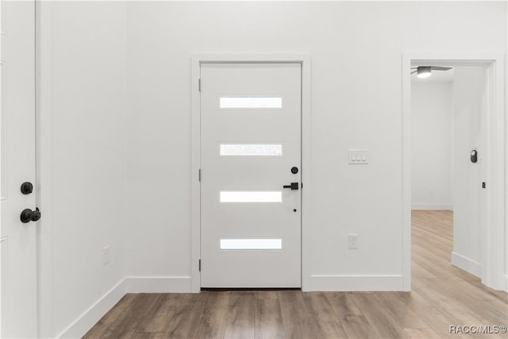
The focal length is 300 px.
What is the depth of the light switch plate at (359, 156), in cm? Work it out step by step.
Edge pixels: (348, 156), (368, 156)
Physical size ≈ 18.6 cm
Size in the image = 368 − 348 = 20 px
Depth = focal length × physical size ÷ size in the image = 300 × 18.6 ÷ 20 = 279.0 cm
